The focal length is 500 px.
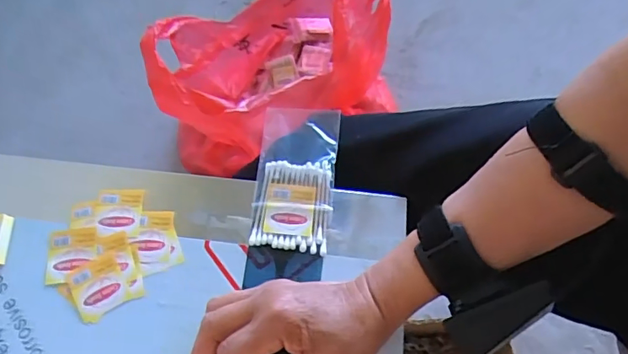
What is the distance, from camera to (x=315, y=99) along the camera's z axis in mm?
810

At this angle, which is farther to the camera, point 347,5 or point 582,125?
point 347,5

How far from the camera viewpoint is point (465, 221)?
12.72 inches

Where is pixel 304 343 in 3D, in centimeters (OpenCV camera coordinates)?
(-0.6, 10.5, 31.1)

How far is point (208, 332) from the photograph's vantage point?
0.329m

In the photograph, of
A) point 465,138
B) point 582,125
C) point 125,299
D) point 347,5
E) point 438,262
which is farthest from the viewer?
point 347,5

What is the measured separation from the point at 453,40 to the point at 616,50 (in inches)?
33.82

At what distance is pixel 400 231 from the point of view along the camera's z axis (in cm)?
40.4

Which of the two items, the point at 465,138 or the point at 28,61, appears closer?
the point at 465,138

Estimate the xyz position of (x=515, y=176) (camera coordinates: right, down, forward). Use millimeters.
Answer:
(122, 0, 305)

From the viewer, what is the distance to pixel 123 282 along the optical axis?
1.243 ft

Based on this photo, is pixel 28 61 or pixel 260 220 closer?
pixel 260 220

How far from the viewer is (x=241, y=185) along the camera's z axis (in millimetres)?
419

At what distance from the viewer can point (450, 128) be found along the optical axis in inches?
16.67

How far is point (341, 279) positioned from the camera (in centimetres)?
38.7

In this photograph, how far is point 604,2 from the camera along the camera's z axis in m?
1.124

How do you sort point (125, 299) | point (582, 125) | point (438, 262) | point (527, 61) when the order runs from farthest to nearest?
point (527, 61), point (125, 299), point (438, 262), point (582, 125)

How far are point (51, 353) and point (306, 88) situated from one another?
1.774 feet

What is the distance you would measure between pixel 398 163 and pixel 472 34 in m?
0.809

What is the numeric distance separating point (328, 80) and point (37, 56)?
73.7 centimetres

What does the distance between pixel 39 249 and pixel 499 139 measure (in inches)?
14.82

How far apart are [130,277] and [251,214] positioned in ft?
0.350

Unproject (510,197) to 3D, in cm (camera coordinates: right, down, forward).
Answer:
(12.0, 1.3, 30.8)
